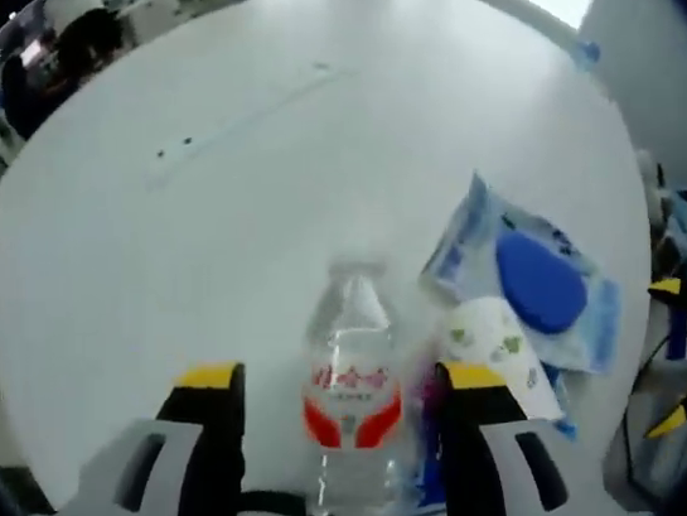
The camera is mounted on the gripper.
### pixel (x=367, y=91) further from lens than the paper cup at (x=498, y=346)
yep

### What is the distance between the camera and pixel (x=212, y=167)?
8.4 inches

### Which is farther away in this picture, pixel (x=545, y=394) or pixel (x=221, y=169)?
pixel (x=221, y=169)

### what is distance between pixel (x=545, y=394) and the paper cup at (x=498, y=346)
1.5 inches

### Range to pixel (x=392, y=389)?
4.3 inches

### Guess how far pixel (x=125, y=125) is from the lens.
9.4 inches

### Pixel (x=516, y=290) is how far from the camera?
6.8 inches

